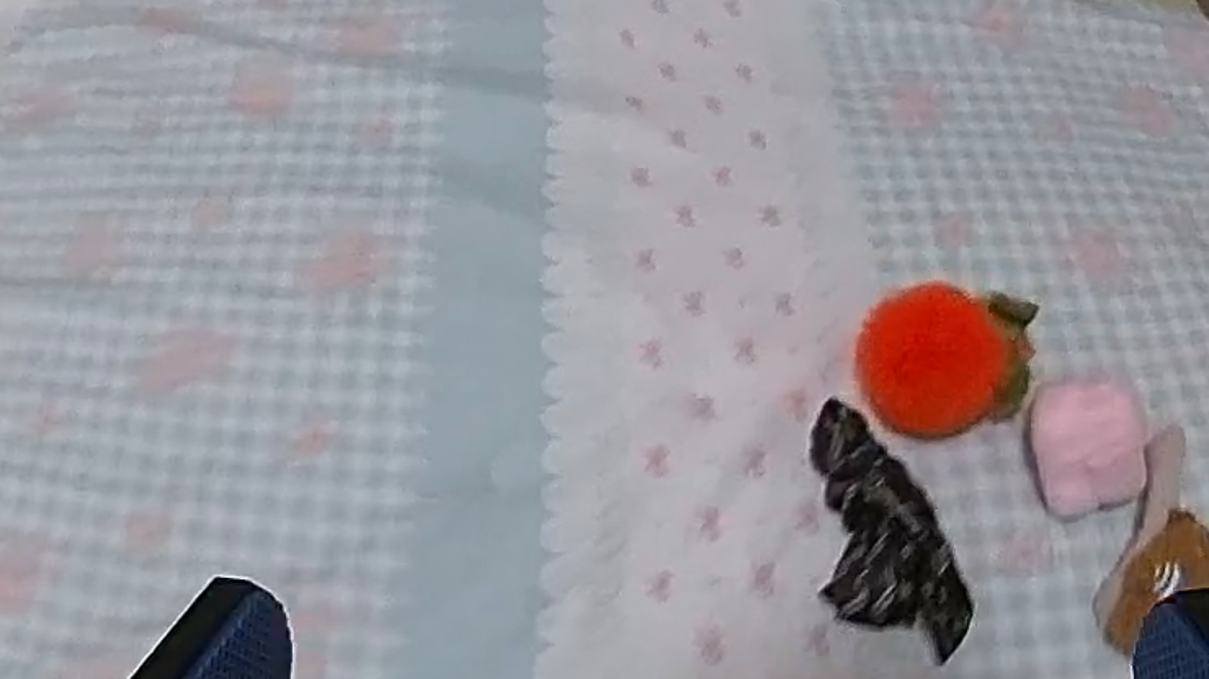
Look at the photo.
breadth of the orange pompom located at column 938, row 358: 9.0 cm
